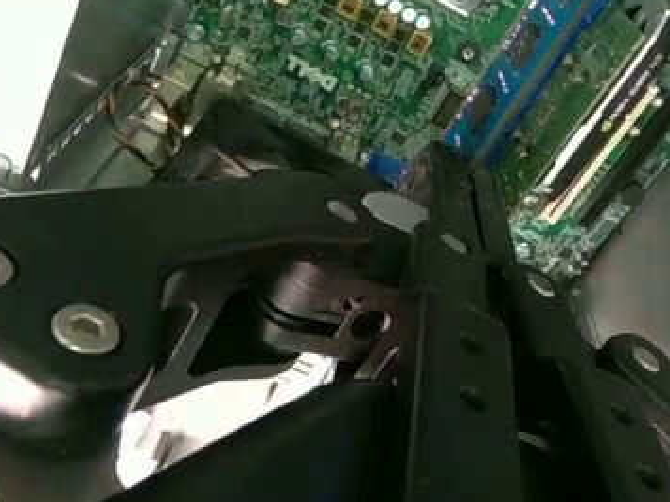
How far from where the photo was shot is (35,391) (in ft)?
0.23

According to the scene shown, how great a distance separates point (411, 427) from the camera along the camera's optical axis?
77mm

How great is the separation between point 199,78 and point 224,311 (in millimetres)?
268

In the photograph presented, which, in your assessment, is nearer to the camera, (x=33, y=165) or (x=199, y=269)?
(x=199, y=269)

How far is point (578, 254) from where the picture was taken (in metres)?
0.41

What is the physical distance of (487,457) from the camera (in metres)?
0.08

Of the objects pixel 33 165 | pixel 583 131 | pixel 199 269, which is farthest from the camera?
pixel 583 131

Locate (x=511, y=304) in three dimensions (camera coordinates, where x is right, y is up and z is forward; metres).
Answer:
(0.030, -0.009, 0.126)

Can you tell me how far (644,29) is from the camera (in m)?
0.28

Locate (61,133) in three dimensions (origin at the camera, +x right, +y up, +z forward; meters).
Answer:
(-0.096, 0.042, 0.273)

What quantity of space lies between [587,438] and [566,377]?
0.01 meters

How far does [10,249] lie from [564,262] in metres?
0.36

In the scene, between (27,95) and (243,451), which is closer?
(243,451)

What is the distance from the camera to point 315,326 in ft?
0.38

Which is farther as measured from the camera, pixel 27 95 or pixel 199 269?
pixel 27 95

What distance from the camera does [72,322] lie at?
0.08 metres

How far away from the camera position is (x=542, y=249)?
1.334ft

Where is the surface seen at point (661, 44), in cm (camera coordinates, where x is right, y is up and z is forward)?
(12.4, 7.8, 27.4)

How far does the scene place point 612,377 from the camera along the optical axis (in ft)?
0.33

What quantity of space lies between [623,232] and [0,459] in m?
0.37

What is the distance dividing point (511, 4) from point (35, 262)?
1.000ft

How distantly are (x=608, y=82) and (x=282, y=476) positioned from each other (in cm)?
25.3

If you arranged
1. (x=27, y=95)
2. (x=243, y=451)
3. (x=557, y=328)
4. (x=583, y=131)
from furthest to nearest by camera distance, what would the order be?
(x=583, y=131) → (x=27, y=95) → (x=557, y=328) → (x=243, y=451)
